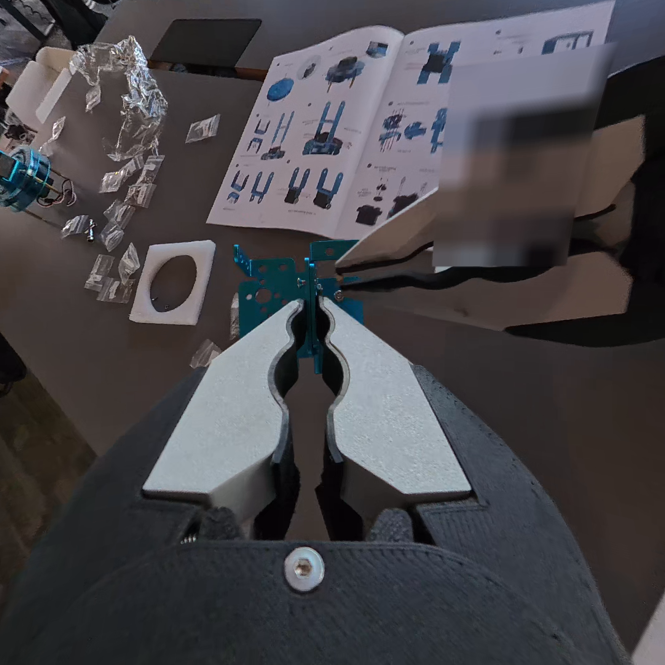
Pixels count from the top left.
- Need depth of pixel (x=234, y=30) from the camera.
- 57.5 cm.
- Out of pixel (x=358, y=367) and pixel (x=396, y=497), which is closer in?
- Pixel (x=396, y=497).
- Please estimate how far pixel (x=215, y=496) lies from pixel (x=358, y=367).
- 4.9 cm.
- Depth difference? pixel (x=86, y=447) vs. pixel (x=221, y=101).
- 132.6 cm.
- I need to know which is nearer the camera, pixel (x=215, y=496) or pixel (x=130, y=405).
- Pixel (x=215, y=496).
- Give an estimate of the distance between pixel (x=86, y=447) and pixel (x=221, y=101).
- 208.8 cm.
